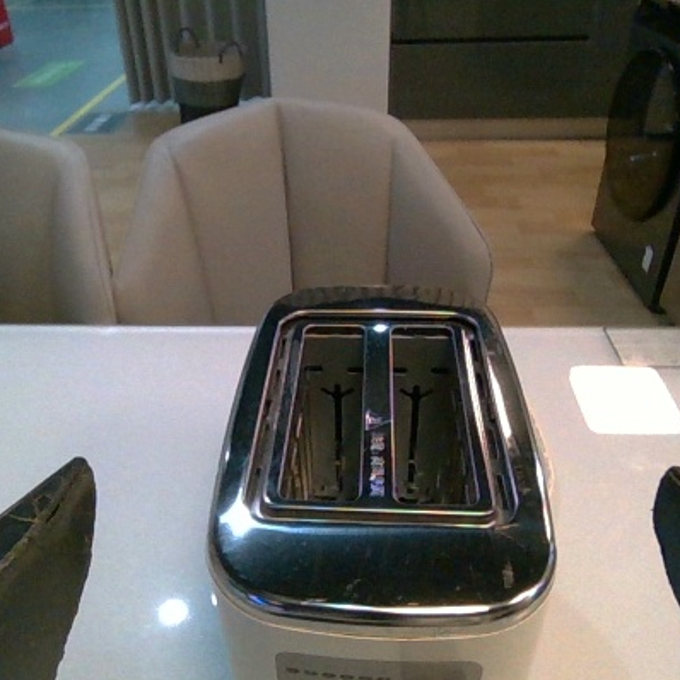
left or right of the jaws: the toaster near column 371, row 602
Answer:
right
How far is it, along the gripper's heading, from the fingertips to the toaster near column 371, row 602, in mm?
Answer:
99 millimetres
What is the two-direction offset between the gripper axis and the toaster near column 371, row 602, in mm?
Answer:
13 millimetres to the right / 150 millimetres down
